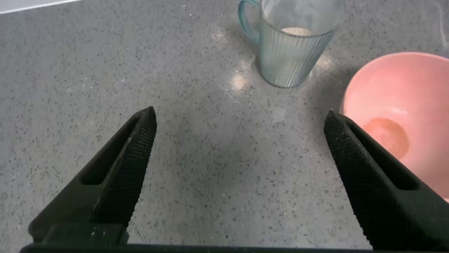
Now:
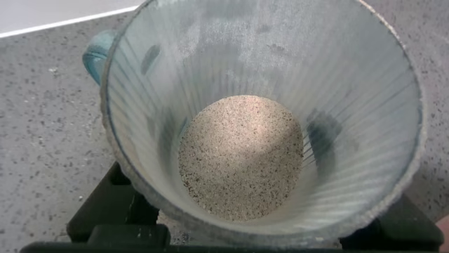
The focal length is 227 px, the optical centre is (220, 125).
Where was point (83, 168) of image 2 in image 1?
[203, 54]
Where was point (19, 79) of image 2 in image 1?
[168, 9]
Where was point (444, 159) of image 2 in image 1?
hidden
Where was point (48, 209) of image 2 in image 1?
[188, 69]
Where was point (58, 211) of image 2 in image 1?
[192, 70]
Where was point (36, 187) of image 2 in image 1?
[182, 60]
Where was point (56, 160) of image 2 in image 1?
[190, 49]
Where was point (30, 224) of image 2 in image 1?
[180, 74]
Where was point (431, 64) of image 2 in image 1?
[418, 19]
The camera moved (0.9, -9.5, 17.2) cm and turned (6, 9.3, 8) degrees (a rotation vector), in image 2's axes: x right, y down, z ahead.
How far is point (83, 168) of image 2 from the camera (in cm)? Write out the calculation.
In image 1: (203, 54)
Lens distortion: small
With the camera's turn undone = (203, 54) rotated by (-6, -9.3, -8) degrees = (158, 83)
Parallax in y = 83 − 168 = -85 px
Pixels from centre = 83 − 125 = -42 px
Depth = (focal length × move down − pixels from centre × move ahead) / parallax = (227 × (-9.5) − (-42) × 17.2) / (-85) = (-2156.5 − (-722.4)) / (-85) = -1434.1 / (-85) = 16.9 cm
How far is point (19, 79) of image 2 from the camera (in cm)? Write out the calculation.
In image 1: (168, 9)
Lens distortion: small
With the camera's turn undone = (168, 9) rotated by (-6, -9.3, -8) degrees = (116, 43)
Parallax in x = 116 − 19 = 97 px
Pixels from centre = 116 − 220 = -104 px
Depth = (focal length × move right − pixels from centre × move ahead) / parallax = (227 × 0.9 − (-104) × 17.2) / 97 = (204.3 − (-1788.8)) / 97 = 1993.1 / 97 = 20.5 cm
